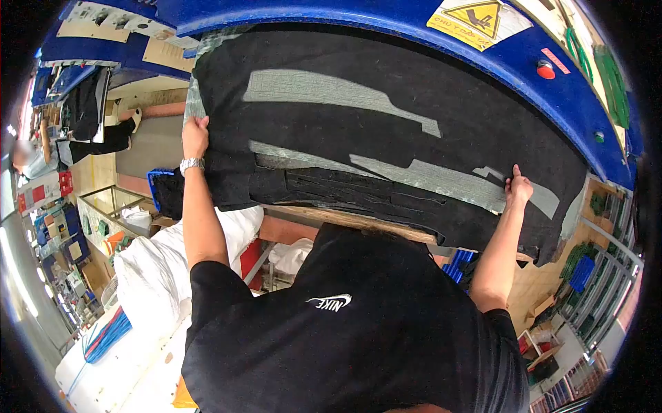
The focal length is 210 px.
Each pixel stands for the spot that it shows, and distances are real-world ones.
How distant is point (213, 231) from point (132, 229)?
155.5cm

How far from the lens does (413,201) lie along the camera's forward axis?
48.6 cm

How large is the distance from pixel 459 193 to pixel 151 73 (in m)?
1.583

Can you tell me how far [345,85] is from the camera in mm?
415

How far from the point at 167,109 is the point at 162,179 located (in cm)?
64.4

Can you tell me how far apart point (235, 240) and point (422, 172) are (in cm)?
103.0

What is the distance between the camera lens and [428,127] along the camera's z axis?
42.4 cm

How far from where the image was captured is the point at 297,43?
1.259ft

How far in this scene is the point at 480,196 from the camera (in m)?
0.456

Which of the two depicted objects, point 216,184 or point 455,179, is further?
point 216,184

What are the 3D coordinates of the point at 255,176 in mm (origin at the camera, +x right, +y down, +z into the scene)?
(-180, -79, 513)

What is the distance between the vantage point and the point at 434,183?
0.465m

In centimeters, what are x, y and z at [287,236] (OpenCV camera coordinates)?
(-32.0, 24.0, 170.4)

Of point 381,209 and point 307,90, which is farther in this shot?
point 381,209

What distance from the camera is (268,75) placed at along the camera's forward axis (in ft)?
1.382

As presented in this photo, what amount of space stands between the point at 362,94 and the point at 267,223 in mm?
1377

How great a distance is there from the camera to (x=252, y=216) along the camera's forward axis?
4.157 ft

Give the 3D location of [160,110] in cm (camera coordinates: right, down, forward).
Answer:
(-153.3, -89.2, 134.6)

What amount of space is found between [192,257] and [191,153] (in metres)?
0.225

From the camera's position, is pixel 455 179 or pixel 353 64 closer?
pixel 353 64

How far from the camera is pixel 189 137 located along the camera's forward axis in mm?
395
